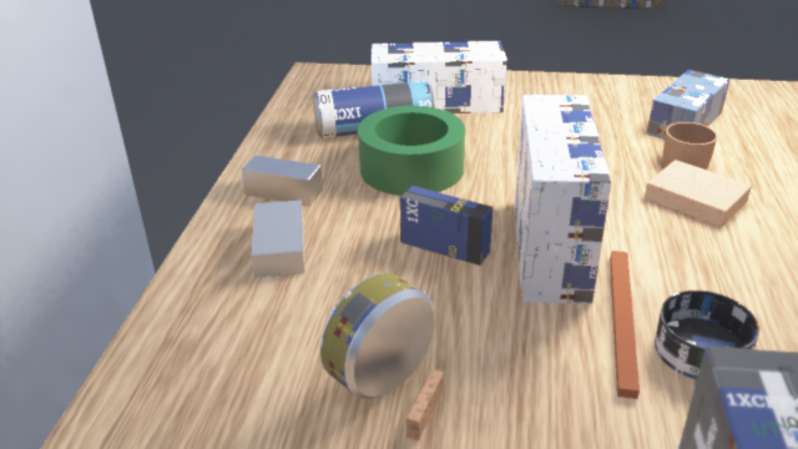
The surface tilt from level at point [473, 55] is 2°.
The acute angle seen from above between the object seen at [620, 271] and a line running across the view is 79°.
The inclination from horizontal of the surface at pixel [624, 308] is 0°.
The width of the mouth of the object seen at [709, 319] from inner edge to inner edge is 0.067 m.
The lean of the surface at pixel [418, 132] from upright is 0°.
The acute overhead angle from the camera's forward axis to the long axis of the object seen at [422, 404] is 23°.
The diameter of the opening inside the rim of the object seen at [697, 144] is 0.048 m.
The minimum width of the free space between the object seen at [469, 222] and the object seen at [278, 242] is 0.088 m.
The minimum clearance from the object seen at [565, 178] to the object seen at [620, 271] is 0.016 m.
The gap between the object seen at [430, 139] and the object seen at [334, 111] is 0.018 m.
